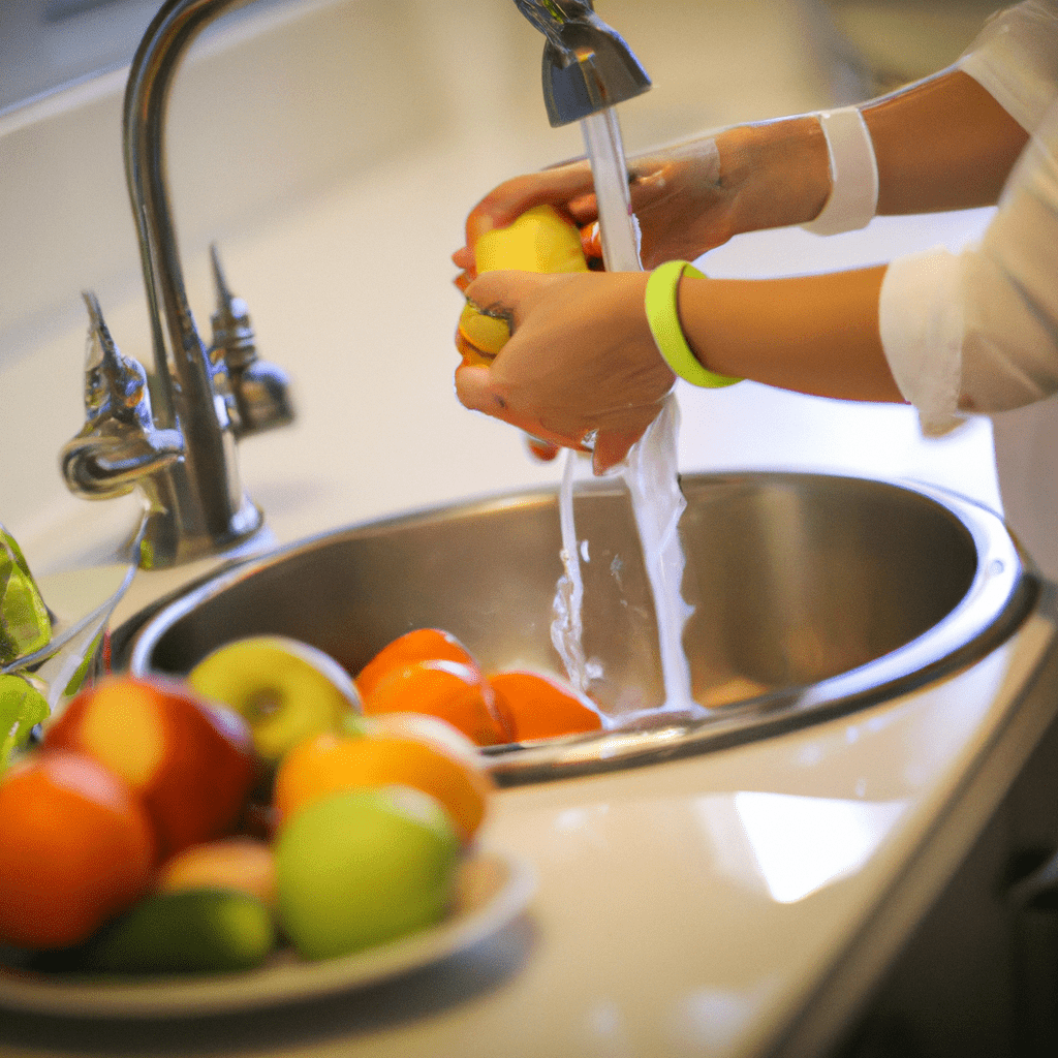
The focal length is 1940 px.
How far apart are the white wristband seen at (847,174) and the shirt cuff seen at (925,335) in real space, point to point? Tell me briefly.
roughly 35.3 cm
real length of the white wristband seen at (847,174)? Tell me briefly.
Around 7.5 cm long.
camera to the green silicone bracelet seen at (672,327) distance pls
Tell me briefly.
93.7 cm or so.
